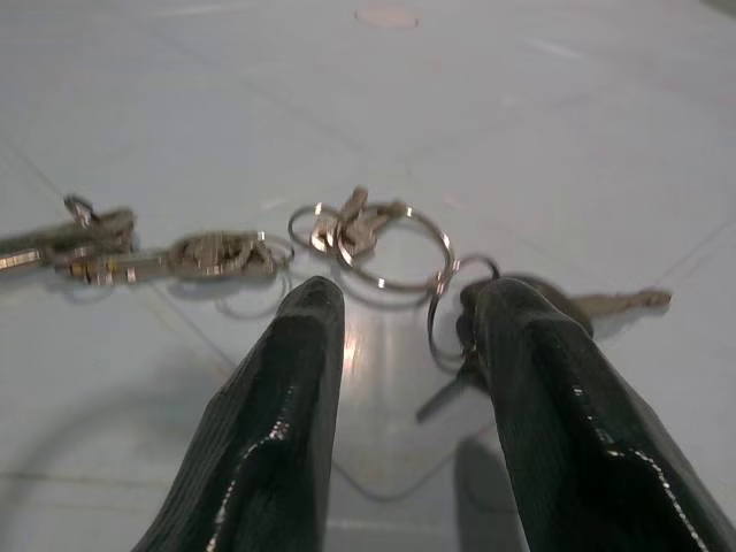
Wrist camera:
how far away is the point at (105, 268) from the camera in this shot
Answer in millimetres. About 133 millimetres.
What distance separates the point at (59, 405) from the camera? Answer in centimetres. About 10.8 centimetres.
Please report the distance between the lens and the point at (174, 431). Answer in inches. About 4.2 inches.
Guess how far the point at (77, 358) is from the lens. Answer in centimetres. About 11.7 centimetres.
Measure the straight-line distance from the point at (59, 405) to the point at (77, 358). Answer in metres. About 0.013 metres.
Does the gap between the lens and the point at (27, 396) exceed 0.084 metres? Yes.
